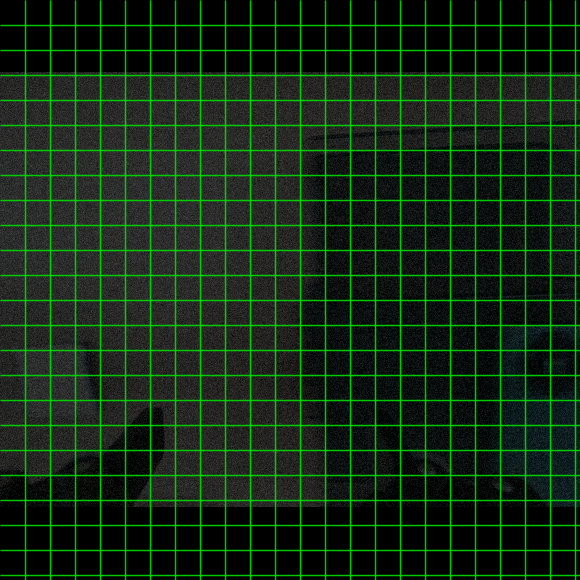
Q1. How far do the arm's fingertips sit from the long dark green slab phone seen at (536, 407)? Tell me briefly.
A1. Around 20.3 cm, I'd say.

